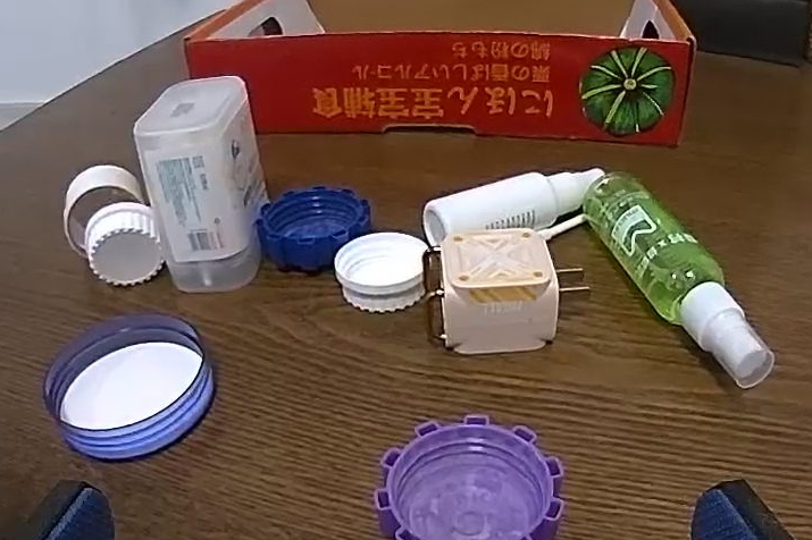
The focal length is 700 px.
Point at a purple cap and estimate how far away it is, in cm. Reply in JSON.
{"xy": [469, 512], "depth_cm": 18.9}
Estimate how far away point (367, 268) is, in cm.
28.7
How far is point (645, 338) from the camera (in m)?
0.263
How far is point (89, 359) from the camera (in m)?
0.264
